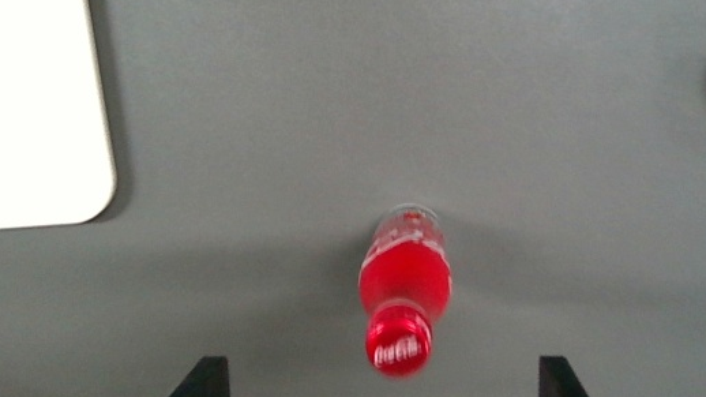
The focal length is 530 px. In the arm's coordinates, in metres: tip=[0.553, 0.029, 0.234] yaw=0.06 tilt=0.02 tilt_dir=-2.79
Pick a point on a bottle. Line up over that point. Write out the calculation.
Bottle: pixel (406, 280)
Spot straight below the gripper: (398, 250)
Error right in the picture ≈ 0.005 m
Error up in the picture ≈ -0.009 m
Picture right, in the arm's axes = (cos(yaw), sin(yaw)) = (cos(0.06), sin(0.06)) = (0.998, 0.060)
Picture up, in the arm's axes = (-sin(yaw), cos(yaw)) = (-0.060, 0.998)
Move = error right × picture right + error up × picture up = 0.005 × (0.998, 0.060) + (-0.009) × (-0.060, 0.998) = (0.006, -0.009) m
Target = tip + move = (0.553, 0.029) + (0.006, -0.009) = (0.559, 0.020) m
Length of the move = √(0.006² + (-0.009)²) = 0.011 m
Lined up to begin with (within 0.02 m)? 0.011 < 0.02, so yes
